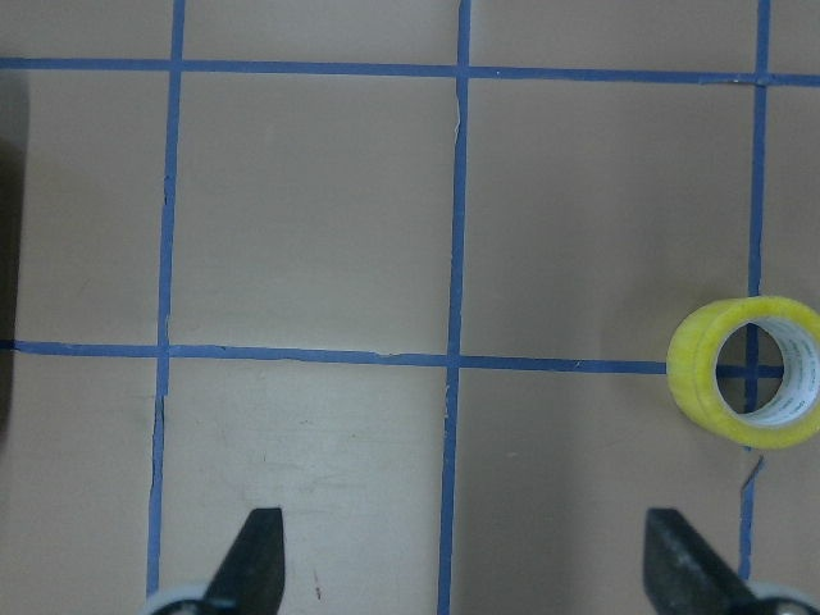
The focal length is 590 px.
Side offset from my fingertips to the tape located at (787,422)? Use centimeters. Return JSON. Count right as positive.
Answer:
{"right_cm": 26}
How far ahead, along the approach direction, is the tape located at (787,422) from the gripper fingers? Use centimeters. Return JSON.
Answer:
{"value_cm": 27}
